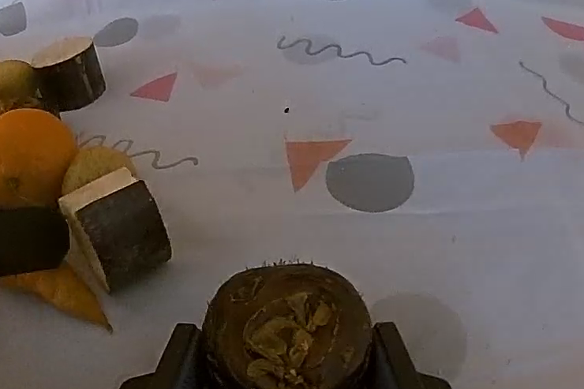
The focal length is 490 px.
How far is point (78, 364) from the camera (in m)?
0.124
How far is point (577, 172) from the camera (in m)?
0.162
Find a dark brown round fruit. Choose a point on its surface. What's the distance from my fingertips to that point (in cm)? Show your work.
Where the fingertips would meet: at (288, 340), depth: about 12.9 cm
Dark brown round fruit: at (284, 331), depth: about 10.5 cm
Ahead = object depth - fingertip depth = 10.5 - 12.9 = -2.4 cm
Right of the fingertips: about -0.1 cm
Down from the fingertips: about -0.9 cm
Total distance = sqrt(ahead^2 + right^2 + down^2) = sqrt((-2.4)^2 + (-0.1)^2 + (-0.9)^2) = 2.6 cm
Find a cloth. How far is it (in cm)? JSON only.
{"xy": [547, 142], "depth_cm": 17.5}
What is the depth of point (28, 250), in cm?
11.8
